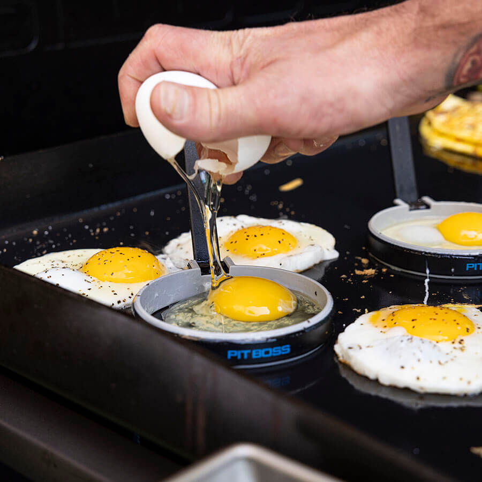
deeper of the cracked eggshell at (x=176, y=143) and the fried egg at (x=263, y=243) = fried egg
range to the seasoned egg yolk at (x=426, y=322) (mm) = 465
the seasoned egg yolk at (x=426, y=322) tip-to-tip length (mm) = 46
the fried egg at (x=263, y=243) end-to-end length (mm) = 90
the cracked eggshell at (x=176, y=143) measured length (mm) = 56
